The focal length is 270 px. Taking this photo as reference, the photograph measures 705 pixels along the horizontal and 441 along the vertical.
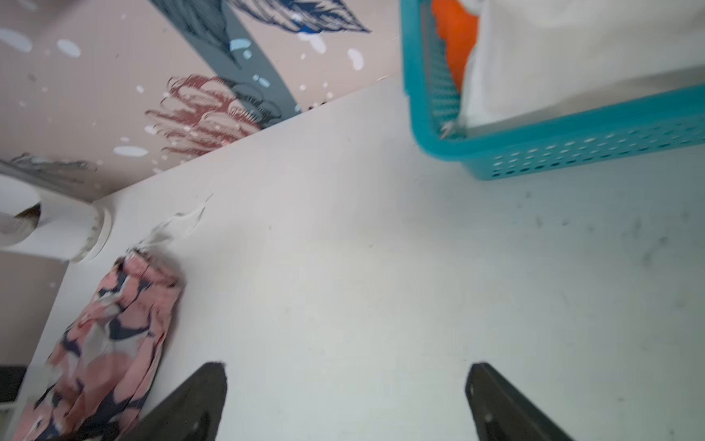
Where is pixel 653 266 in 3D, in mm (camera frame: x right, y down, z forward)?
(212, 31, 199)

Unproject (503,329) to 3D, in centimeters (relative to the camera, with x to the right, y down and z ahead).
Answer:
(11.9, 8.1, 21.9)

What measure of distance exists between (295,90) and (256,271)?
0.261 meters

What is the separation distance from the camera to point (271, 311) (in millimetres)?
307

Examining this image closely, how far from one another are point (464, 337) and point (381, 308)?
0.242ft

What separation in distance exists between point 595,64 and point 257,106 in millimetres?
409

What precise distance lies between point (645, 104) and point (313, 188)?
0.286m

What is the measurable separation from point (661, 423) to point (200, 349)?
40.9 cm

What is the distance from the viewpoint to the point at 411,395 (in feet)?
0.743

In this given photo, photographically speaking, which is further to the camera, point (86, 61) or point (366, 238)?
point (86, 61)

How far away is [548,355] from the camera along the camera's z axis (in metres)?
0.203

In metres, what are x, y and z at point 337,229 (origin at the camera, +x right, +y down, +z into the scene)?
(-0.017, 0.009, 0.311)

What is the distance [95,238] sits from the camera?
504 millimetres

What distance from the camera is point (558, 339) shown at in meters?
0.204

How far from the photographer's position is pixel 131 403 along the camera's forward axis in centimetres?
32.4

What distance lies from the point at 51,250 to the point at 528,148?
0.718 meters

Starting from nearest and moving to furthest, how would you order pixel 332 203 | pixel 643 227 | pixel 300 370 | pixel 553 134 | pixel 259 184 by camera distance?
pixel 553 134
pixel 643 227
pixel 300 370
pixel 332 203
pixel 259 184

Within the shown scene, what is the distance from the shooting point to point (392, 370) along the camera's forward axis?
0.782 ft

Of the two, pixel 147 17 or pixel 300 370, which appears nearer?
pixel 300 370

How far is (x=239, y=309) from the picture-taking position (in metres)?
0.325

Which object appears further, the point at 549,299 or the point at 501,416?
the point at 549,299

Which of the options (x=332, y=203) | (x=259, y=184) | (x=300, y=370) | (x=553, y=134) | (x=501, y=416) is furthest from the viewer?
(x=259, y=184)

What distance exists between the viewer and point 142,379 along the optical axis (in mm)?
330
